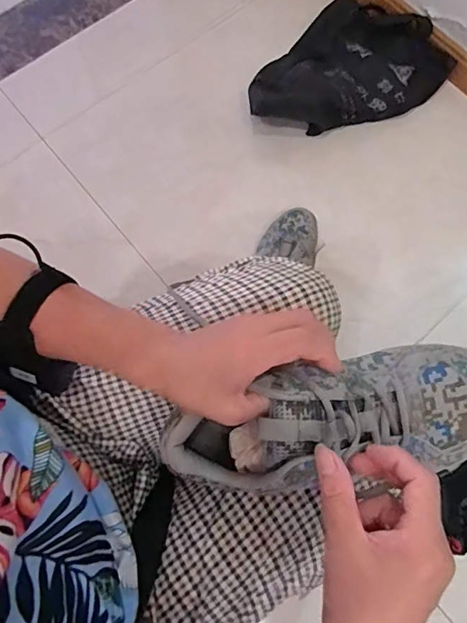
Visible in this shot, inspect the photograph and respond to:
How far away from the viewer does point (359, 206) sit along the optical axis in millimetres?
873

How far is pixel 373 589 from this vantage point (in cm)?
26.7

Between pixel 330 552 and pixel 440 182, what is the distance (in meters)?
0.775

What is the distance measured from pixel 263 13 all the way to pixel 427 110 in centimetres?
42.9

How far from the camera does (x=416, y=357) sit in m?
0.359

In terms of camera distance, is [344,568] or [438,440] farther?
[438,440]

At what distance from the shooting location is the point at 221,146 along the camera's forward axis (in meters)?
0.924

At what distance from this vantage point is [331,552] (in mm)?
284

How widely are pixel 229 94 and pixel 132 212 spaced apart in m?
0.326

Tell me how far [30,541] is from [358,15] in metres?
1.089

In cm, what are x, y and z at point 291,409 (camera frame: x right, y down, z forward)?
(4.3, 7.0, 33.9)

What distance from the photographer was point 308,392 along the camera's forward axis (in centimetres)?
33.4

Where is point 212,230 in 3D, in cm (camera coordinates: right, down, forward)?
(-4.0, -16.1, 89.5)

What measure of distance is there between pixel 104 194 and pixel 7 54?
0.450 m

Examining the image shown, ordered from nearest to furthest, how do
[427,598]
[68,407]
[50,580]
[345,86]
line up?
[427,598]
[50,580]
[68,407]
[345,86]

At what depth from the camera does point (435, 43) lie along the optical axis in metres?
0.883

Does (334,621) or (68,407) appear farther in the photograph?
(68,407)

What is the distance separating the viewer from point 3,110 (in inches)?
37.82

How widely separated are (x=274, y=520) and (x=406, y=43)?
0.924 meters

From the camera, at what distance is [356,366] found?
0.361m

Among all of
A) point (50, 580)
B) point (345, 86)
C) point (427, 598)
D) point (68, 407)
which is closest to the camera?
point (427, 598)

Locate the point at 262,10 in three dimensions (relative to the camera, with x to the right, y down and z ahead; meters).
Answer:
(0.065, -0.683, 0.977)

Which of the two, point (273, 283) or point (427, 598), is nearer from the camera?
point (427, 598)
